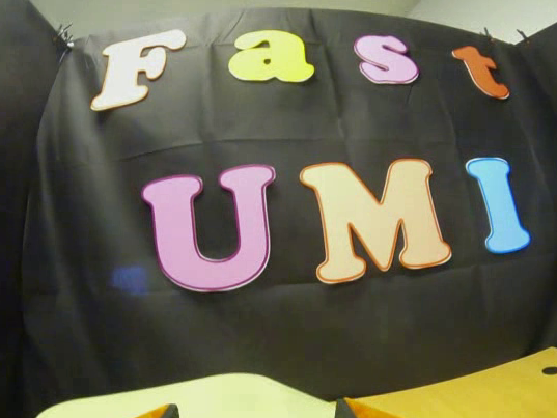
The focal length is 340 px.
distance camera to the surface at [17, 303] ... 0.561 m
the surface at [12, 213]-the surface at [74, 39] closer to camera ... the surface at [12, 213]
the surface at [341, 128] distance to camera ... 0.786 m
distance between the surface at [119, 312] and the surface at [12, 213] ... 0.382 m
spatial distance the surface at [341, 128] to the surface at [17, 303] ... 0.905 m
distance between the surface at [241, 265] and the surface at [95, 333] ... 0.381 m
